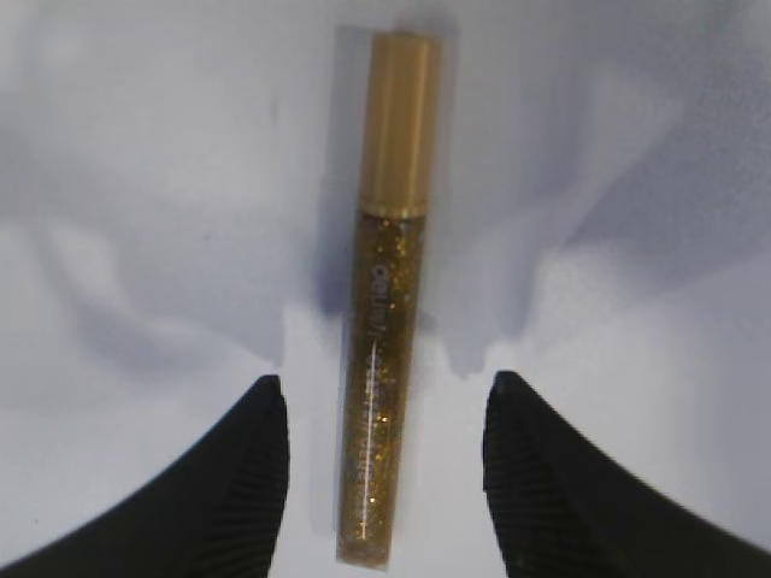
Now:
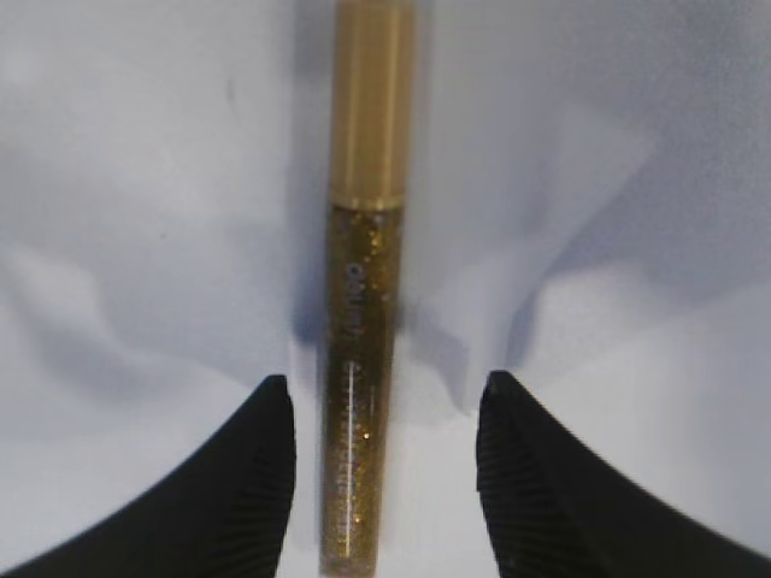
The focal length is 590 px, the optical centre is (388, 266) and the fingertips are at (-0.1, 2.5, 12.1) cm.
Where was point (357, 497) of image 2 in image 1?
[374, 483]
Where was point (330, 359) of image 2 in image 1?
[354, 350]
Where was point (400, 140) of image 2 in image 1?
[425, 156]
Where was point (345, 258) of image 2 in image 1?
[371, 260]
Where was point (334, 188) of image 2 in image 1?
[364, 198]
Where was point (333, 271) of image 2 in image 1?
[360, 271]
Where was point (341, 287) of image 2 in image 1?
[367, 286]
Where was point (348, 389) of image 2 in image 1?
[370, 380]
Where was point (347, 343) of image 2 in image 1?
[371, 338]
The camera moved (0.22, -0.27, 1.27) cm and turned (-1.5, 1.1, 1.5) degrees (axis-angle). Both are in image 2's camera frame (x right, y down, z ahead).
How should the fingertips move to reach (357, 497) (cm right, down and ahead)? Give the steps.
Same point in image 1: (374, 483)
Lens distortion: small
With the camera's turn undone = (374, 483) rotated by (1.5, -1.1, -1.5) degrees = (368, 466)
Parallax in y = 466 - 497 = -31 px
Pixels from centre = 466 - 266 = 200 px
Depth = (focal length * move down - pixels from centre * move ahead) / parallax = (590 * (-0.27) - 200 * 1.27) / (-31) = (-159.3 - 254) / (-31) = -413.3 / (-31) = 13.3 cm
Right of the camera = (x - centre x) * depth / focal length = (357 - 388) * 13.3 / 590 = -0.7 cm
Down from the camera = (y - centre y) * depth / focal length = (497 - 266) * 13.3 / 590 = 5.2 cm
From the fingertips = (right, down, depth) - fingertips = (-0.7, 5.2, 13.3) - (-0.1, 2.5, 12.1) = (-0.6, 2.7, 1.2) cm
Between the fingers? no
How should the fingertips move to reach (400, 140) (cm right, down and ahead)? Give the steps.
Same point in image 1: (425, 156)
Lens distortion: small
With the camera's turn undone = (425, 156) rotated by (1.5, -1.1, -1.5) degrees = (411, 139)
Parallax in x = 411 - 400 = 11 px
Pixels from centre = 411 - 388 = 23 px
Depth = (focal length * move right - pixels from centre * move ahead) / parallax = (590 * 0.22 - 23 * 1.27) / 11 = (129.8 - 29.21) / 11 = 100.59 / 11 = 9.1 cm
Right of the camera = (x - centre x) * depth / focal length = (400 - 388) * 9.1 / 590 = 0.2 cm
Down from the camera = (y - centre y) * depth / focal length = (140 - 266) * 9.1 / 590 = -1.9 cm
From the fingertips = (right, down, depth) - fingertips = (0.2, -1.9, 9.1) - (-0.1, 2.5, 12.1) = (0.3, -4.4, -3.0) cm
Between the fingers? no
